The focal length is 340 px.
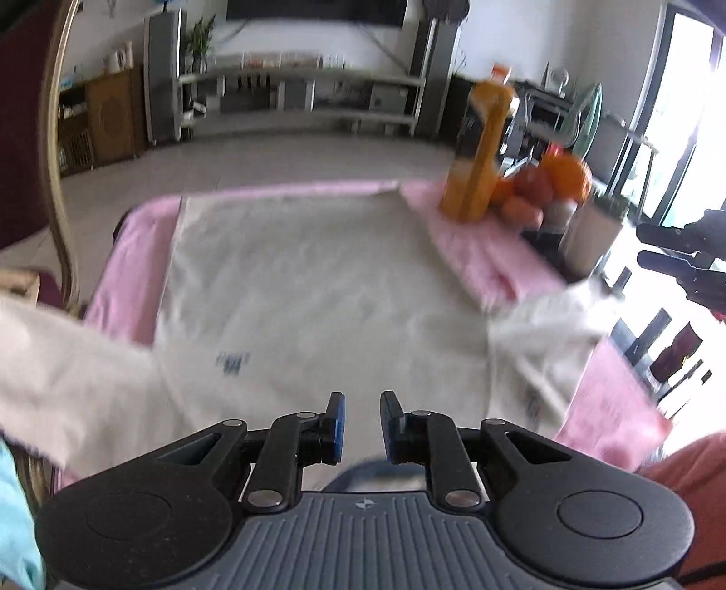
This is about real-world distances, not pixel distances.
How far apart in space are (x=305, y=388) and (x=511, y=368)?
0.22 m

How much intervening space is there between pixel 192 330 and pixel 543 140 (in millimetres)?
2247

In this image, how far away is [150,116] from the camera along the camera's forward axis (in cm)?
155.3

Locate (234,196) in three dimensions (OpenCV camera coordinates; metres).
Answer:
(-0.227, -0.215, 0.524)

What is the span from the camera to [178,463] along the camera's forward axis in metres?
0.07

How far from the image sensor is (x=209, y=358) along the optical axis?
298 mm

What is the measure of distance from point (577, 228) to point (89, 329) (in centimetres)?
71.0

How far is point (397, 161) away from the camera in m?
1.86

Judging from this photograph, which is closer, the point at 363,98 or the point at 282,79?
the point at 282,79

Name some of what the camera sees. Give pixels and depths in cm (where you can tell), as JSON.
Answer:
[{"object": "pink cloth", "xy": [122, 282], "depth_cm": 35.4}, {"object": "cream long-sleeved shirt", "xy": [309, 291], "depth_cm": 38.4}, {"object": "dark red chair", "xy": [27, 136]}, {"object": "pale container", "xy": [590, 232], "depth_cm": 48.4}, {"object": "TV stand", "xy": [300, 95], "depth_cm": 179.3}, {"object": "orange juice bottle", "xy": [481, 150], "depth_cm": 47.4}]

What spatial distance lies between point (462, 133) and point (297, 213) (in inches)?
11.84

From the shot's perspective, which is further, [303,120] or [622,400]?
[303,120]

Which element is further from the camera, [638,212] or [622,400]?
[638,212]

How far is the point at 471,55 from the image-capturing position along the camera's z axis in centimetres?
188.7

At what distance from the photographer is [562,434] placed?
0.964ft

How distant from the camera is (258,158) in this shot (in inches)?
65.53

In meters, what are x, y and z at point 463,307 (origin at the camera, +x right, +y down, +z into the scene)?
(0.117, -0.017, 0.400)

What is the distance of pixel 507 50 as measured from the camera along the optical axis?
1874mm
